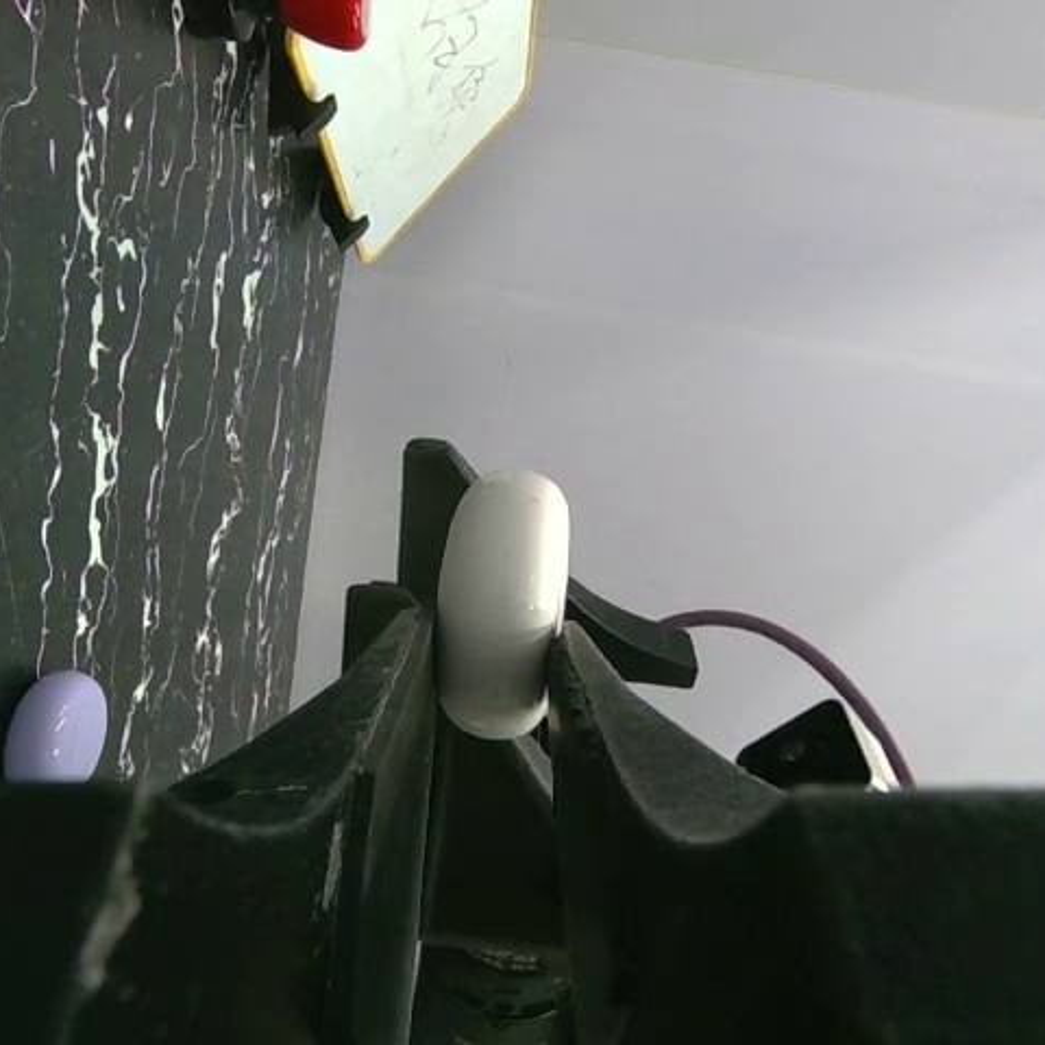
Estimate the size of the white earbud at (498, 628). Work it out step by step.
Real span: about 4.7 cm
Endpoints: (487, 739), (514, 470)
Span in the image = sqrt((514 - 487)^2 + (739 - 470)^2) = 270 px
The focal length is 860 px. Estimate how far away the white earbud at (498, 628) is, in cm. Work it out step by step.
Depth = focal length * real span / span in the image = 860 * 4.7 / 270 = 15.0 cm
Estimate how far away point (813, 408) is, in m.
0.770
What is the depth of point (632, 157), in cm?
76.7
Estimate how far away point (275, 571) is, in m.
0.651
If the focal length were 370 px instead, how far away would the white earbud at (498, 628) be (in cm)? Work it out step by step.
Depth = focal length * real span / span in the image = 370 * 4.7 / 270 = 6.4 cm
